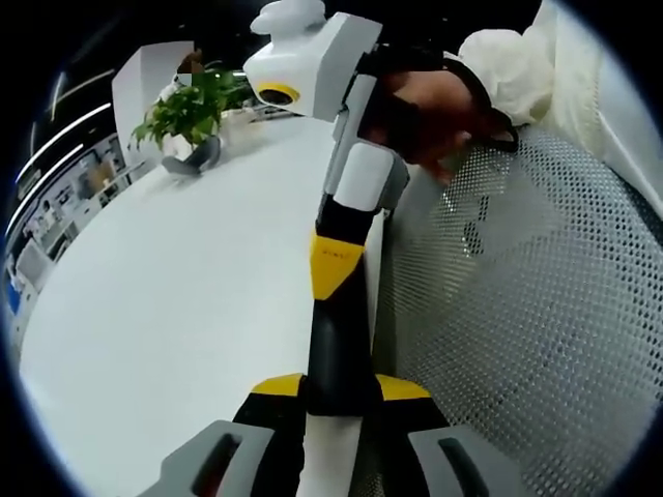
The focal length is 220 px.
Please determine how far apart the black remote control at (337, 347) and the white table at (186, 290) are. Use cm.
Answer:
16.5 cm
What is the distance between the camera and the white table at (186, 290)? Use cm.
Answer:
17.7 cm
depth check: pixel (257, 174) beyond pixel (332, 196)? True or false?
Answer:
true
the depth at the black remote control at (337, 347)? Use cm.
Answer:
11.6 cm
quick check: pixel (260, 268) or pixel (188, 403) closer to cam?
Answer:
pixel (188, 403)
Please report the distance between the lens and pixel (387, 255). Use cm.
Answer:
21.2 cm
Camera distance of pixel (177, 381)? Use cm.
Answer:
11.4 cm
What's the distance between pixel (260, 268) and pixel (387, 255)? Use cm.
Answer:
12.4 cm
